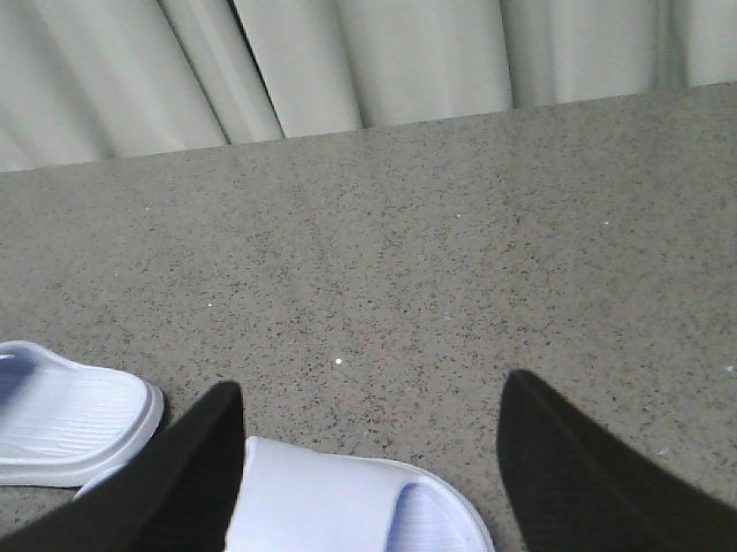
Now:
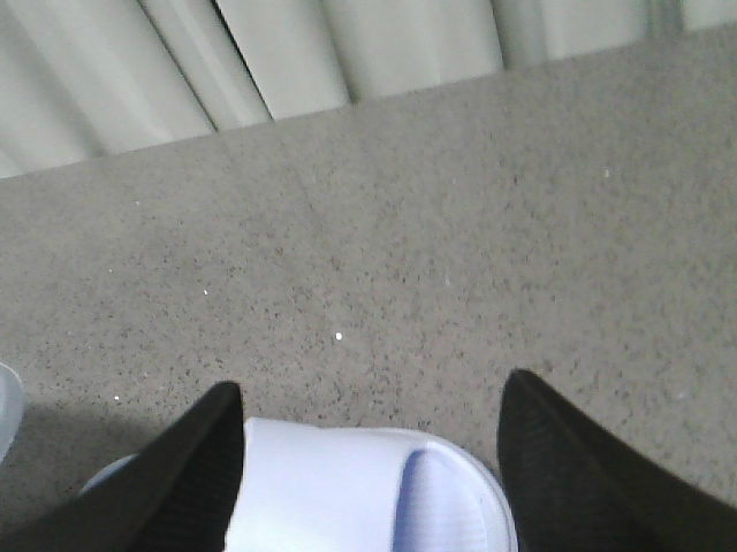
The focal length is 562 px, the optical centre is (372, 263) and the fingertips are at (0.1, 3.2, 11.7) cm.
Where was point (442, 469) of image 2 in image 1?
[433, 505]
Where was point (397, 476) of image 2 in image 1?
[390, 507]
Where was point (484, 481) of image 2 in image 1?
[471, 518]
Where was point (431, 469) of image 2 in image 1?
[422, 504]
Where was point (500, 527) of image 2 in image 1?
out of view
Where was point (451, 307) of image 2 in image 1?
[450, 342]
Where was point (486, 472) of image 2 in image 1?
[473, 510]
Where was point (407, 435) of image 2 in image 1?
[399, 467]
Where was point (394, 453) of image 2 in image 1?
[388, 484]
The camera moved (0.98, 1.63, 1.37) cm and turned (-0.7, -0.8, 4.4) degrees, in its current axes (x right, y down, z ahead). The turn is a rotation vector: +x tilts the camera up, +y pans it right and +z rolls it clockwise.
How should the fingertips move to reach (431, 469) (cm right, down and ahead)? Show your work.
In image 1: (422, 504)
Lens distortion: small
Corrected for the turn = (422, 504) rotated by (0.7, 0.8, -4.4) degrees = (448, 491)
Disparity in y = 491 - 469 = 22 px
Pixels from centre = 491 - 263 = 228 px
Depth = (focal length · move down - pixels from centre · move ahead) / disparity = (562 · 1.63 - 228 · 1.37) / 22 = (916.06 - 312.36) / 22 = 603.7 / 22 = 27.4 cm
Right of the camera = (x - centre x) · depth / focal length = (431 - 372) · 27.4 / 562 = 2.9 cm
Down from the camera = (y - centre y) · depth / focal length = (469 - 263) · 27.4 / 562 = 10.0 cm
Offset = (right, down, depth) - fingertips = (2.9, 10.0, 27.4) - (0.1, 3.2, 11.7) = (2.8, 6.8, 15.7) cm
Between the fingers? no
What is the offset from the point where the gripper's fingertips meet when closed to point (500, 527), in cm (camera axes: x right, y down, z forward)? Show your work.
In image 1: out of view, so can't triangulate
Estimated depth ≈ 24.2 cm
Right of the camera ≈ 5.4 cm
Down from the camera ≈ 11.2 cm
Offset = (right, down, depth) - fingertips = (5.4, 11.2, 24.2) - (0.1, 3.2, 11.7) = (5.3, 8.0, 12.5) cm
Between the fingers? no
